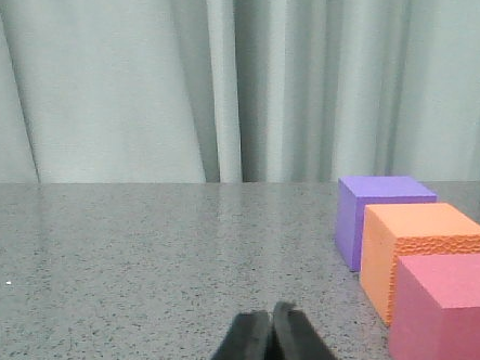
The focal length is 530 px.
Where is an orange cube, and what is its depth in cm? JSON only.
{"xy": [399, 230], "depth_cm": 31.9}
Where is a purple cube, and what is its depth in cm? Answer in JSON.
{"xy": [360, 192], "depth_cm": 39.6}
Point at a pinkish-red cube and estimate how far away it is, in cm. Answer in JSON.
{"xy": [478, 331], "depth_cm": 23.3}
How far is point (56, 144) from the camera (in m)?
0.626
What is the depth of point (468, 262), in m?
0.274
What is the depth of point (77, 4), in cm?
58.1
